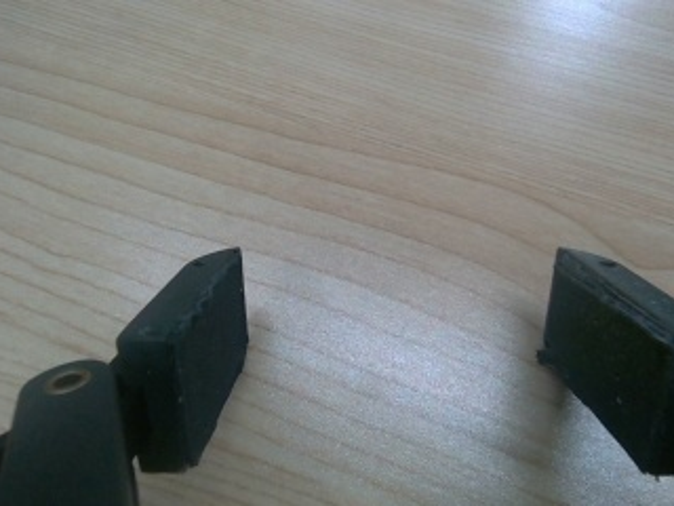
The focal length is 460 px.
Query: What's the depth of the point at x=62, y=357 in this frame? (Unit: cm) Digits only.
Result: 10.8
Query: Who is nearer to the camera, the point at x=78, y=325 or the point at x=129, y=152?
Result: point at x=78, y=325
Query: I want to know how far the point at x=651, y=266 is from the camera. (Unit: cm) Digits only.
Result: 11.2
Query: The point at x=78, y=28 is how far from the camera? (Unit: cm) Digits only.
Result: 16.8
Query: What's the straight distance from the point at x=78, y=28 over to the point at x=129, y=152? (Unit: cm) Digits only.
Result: 6.7
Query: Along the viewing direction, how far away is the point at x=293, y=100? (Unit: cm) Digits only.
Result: 14.6
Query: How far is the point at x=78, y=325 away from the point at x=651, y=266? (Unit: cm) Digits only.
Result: 14.2
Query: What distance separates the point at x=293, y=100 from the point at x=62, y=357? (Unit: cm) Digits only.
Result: 9.6
